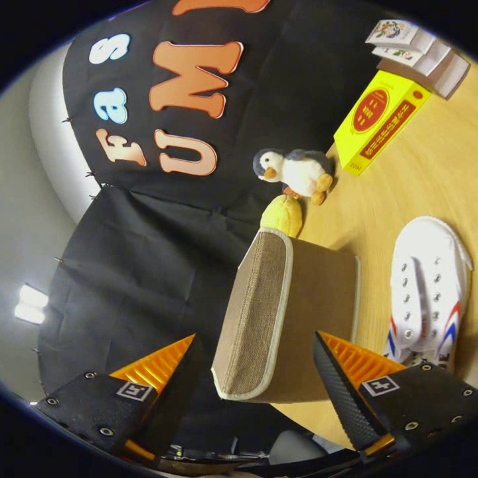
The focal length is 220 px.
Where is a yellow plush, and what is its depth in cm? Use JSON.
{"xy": [282, 214], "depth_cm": 60.5}
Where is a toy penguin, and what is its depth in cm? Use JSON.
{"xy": [299, 170], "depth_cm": 50.0}
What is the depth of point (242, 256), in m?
1.164
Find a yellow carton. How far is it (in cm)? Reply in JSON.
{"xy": [376, 113], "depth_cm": 27.2}
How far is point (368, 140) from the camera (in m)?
0.302
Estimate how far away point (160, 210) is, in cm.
118.9
